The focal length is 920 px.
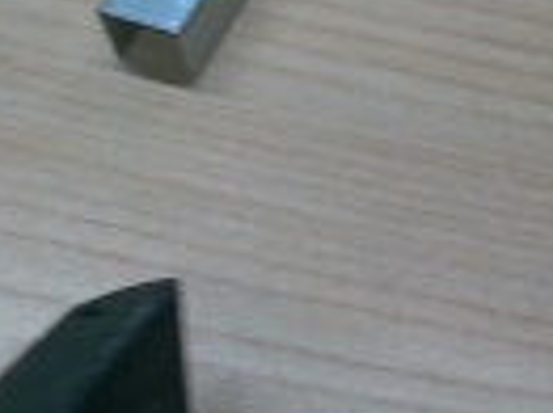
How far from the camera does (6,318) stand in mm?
119

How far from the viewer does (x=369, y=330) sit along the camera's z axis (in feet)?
0.358

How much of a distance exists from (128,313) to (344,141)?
0.049 m

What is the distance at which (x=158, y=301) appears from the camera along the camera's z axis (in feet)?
0.281

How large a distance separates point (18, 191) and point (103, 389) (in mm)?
61

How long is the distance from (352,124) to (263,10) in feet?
0.081

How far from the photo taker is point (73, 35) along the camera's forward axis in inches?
5.57

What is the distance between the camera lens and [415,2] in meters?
0.135

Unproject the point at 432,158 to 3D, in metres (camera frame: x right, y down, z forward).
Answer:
(0.021, -0.006, 0.120)

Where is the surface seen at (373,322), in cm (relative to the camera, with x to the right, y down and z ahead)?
(1.2, 1.4, 11.0)

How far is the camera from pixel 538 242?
0.111m

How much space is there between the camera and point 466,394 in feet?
0.337

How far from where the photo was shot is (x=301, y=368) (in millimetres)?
108

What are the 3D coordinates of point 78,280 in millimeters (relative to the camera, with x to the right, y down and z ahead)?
(-24, 9, 120)

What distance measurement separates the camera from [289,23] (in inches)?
5.36

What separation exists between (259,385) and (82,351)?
0.035 meters

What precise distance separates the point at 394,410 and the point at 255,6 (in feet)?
0.215

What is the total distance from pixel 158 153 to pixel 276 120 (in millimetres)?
16
